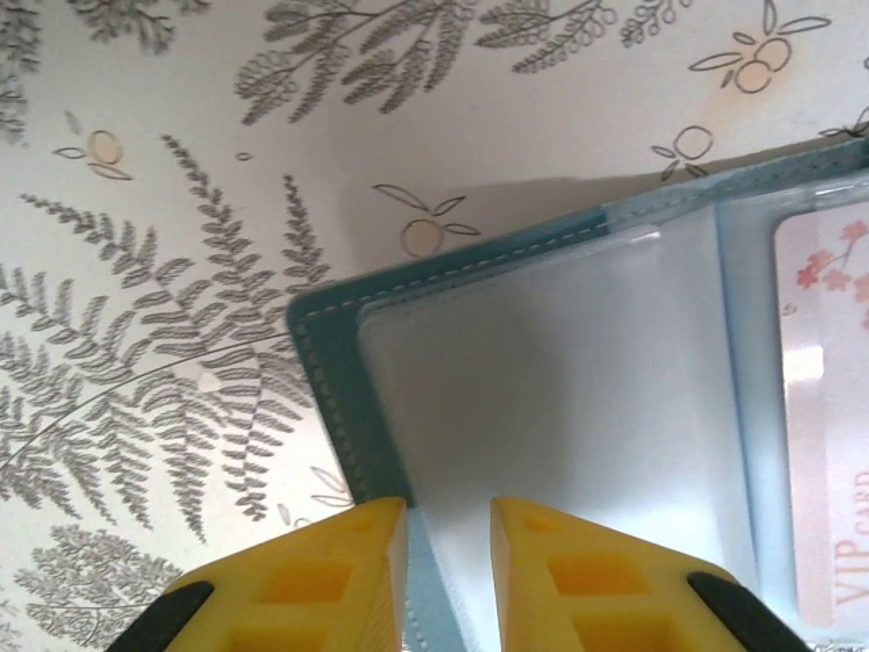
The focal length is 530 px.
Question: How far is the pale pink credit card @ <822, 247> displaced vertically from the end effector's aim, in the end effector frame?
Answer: up 4.7 cm

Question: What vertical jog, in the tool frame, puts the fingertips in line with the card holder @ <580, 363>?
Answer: up 2.1 cm

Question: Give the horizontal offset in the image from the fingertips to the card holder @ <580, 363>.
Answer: right 2.5 cm

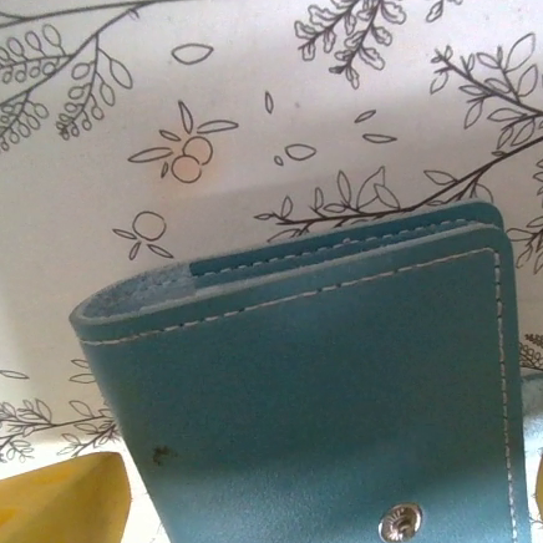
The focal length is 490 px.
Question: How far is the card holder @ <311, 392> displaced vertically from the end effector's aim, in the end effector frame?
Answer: up 2.4 cm

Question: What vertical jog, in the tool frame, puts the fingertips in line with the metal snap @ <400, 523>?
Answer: down 0.6 cm

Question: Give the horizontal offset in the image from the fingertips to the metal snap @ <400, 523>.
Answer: right 1.3 cm

